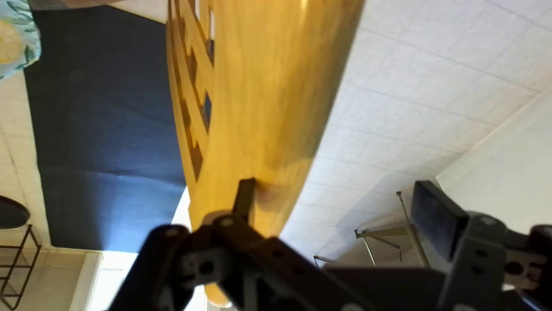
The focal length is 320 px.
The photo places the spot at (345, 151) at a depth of 1.67 m.
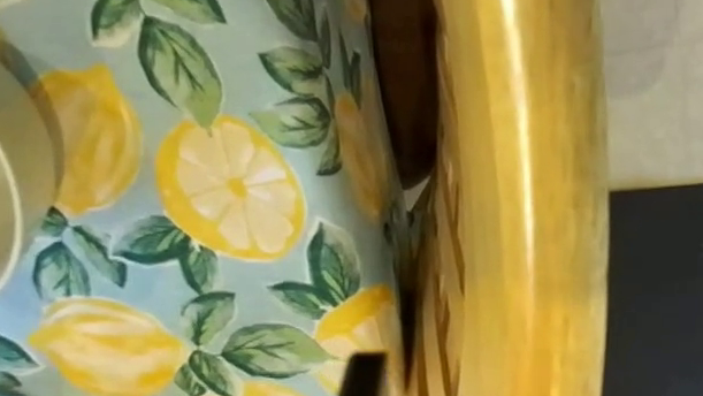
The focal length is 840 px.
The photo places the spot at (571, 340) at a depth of 0.20 m.
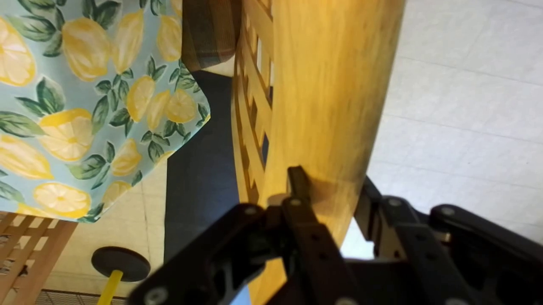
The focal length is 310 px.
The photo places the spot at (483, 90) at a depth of 1.15 m.
